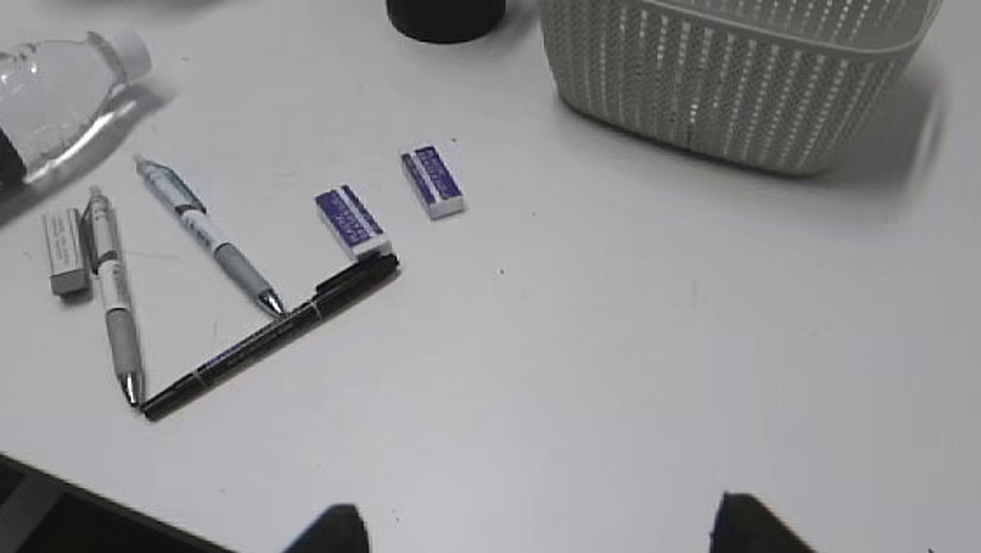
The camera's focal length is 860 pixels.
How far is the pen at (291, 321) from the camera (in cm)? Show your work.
True size ≈ 13.5 cm
Edge pixels: (146, 412), (393, 258)
Size in pixels = √((393 − 146)² + (412 − 258)²) = 291 px
Depth = focal length × true size ÷ size in pixels = 860 × 13.5 ÷ 291 = 39.9 cm
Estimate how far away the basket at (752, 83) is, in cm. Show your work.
True size ≈ 17.7 cm
Edge pixels: (558, 87), (887, 87)
Size in pixels = 887 − 558 = 329 px
Depth = focal length × true size ÷ size in pixels = 860 × 17.7 ÷ 329 = 46.3 cm
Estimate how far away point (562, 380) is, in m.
0.40
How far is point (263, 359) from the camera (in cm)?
40.6
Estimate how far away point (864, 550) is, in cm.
35.6
